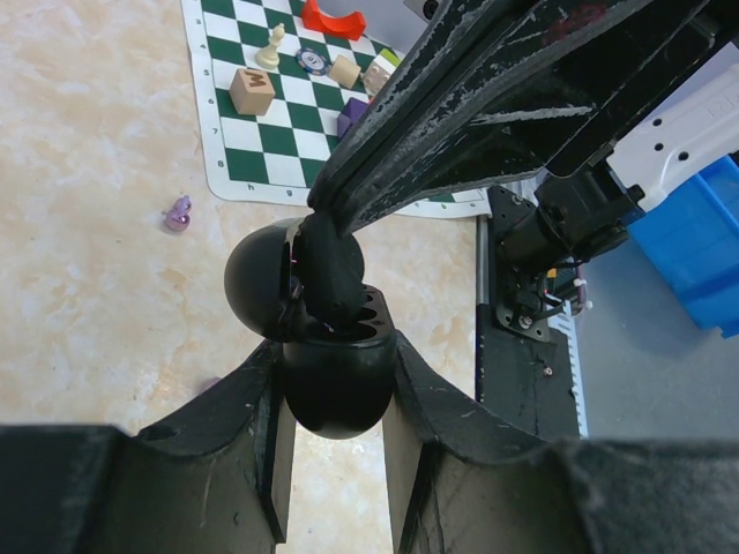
Q1. What is the distance between the camera and the spot at [323, 157] in cm?
A1. 49.9 cm.

Q2. Depth of the spot at [366, 117] from the viewer in cm?
A2. 10.0 cm.

Q3. The spot at [380, 59] or the spot at [654, 84]: which one is farther away from the camera?
A3. The spot at [380, 59].

Q4. What's the distance from my viewpoint to the spot at [239, 233] in cm?
A4. 40.8 cm.

Q5. How far does the camera sit from the spot at [44, 117] in cm?
A5. 36.7 cm.

